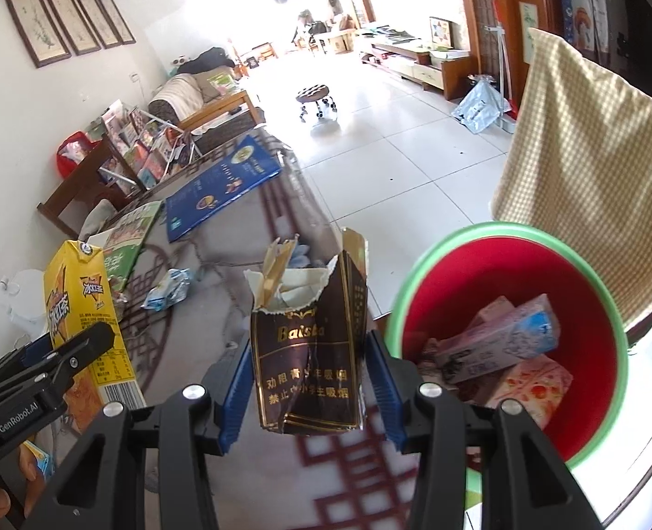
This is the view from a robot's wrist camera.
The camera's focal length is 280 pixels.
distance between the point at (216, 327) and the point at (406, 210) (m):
1.20
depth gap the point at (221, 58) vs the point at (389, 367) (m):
2.44
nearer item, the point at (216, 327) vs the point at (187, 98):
point at (216, 327)
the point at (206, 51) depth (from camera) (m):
2.48
